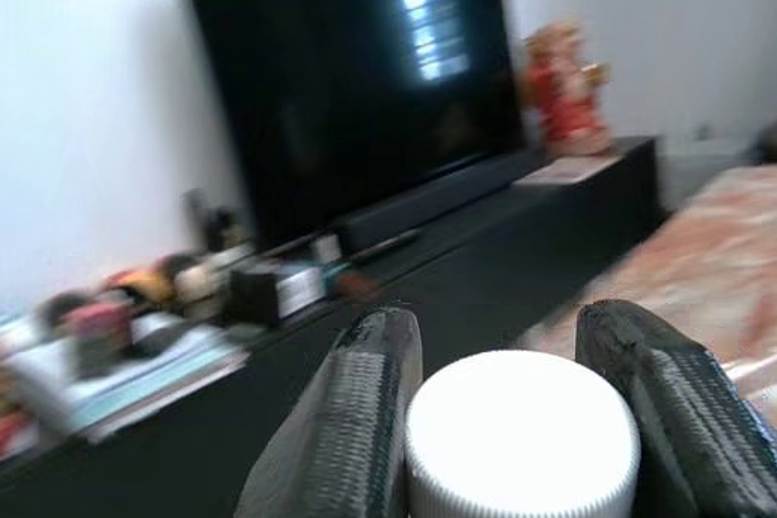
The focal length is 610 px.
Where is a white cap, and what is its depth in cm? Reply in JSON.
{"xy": [524, 441], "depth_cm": 7.0}
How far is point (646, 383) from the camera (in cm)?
7.1
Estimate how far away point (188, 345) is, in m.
0.886
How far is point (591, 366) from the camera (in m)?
0.091
